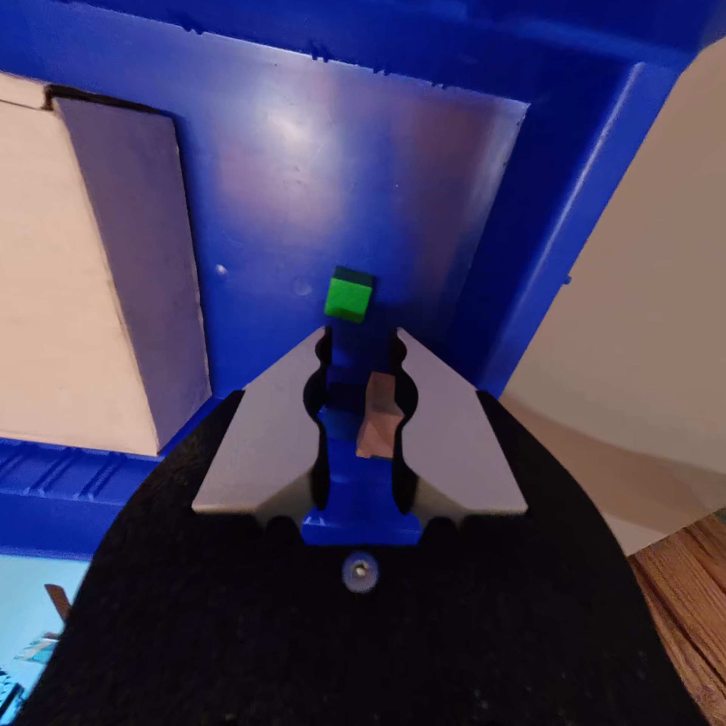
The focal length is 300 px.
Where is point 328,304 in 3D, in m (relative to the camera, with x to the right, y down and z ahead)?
(-0.018, -0.030, 0.156)

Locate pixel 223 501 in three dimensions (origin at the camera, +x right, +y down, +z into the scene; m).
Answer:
(-0.029, 0.029, 0.064)

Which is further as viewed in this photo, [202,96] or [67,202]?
[202,96]

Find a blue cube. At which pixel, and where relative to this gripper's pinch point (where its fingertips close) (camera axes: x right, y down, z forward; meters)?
[340,422], offset (-0.014, 0.051, 0.037)

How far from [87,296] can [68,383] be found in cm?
5.1

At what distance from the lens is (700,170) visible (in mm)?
135

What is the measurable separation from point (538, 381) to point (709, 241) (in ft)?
0.344

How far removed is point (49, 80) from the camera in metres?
0.119

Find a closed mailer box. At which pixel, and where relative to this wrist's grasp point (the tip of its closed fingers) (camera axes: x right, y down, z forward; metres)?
(59, 275), offset (-0.109, -0.017, -0.043)

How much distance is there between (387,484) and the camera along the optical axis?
185mm

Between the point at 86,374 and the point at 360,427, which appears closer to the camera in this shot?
the point at 86,374

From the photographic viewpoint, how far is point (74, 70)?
0.118 metres

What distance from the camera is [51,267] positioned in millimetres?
108

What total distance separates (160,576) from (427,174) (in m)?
0.160

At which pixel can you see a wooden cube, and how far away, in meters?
[378, 416], 0.168 meters

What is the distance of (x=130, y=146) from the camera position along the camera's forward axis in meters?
0.107

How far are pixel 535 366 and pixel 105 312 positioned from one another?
0.743 ft

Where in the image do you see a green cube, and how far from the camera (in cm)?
(348, 295), 15.3 cm

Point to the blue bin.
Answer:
(570, 204)

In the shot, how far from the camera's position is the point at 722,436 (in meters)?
0.228

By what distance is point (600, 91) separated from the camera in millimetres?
89

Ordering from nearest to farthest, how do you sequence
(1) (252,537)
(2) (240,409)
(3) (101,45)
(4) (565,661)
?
(4) (565,661), (1) (252,537), (2) (240,409), (3) (101,45)
